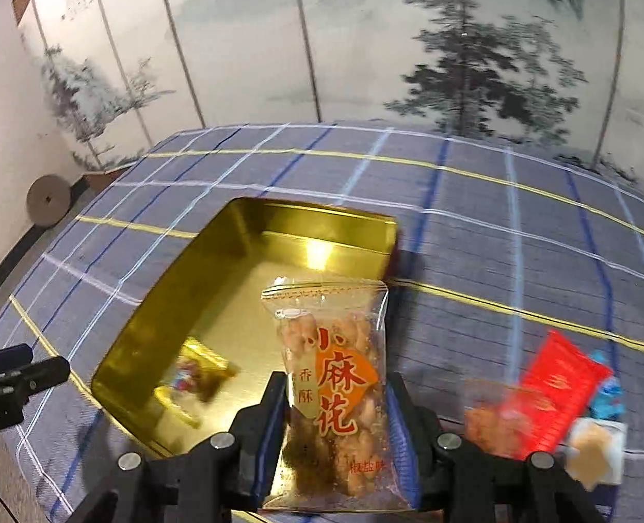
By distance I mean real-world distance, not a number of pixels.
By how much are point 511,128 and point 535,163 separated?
511 millimetres

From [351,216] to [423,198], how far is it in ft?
0.414

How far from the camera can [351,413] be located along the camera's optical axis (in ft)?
0.328

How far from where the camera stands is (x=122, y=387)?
0.207m

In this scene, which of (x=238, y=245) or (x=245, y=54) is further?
(x=245, y=54)

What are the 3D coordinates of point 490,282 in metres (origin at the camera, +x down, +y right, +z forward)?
(0.016, 0.150, 0.255)

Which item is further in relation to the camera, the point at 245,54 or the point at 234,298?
the point at 245,54

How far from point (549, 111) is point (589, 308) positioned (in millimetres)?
808

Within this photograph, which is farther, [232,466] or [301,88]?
[301,88]

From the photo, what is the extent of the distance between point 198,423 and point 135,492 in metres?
0.175

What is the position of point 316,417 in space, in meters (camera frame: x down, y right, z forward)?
(0.054, -0.002, 0.100)

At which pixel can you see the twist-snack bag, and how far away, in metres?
[335,388], 0.105 metres

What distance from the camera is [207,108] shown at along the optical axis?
112.2 cm

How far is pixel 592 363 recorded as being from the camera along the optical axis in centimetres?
15.7

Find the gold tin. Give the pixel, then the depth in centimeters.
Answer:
(258, 228), 33.8 centimeters

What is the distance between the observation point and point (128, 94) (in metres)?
1.199

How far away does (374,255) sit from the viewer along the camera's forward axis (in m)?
0.292

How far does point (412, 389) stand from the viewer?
200 millimetres

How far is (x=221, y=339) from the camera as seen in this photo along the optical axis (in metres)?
0.255
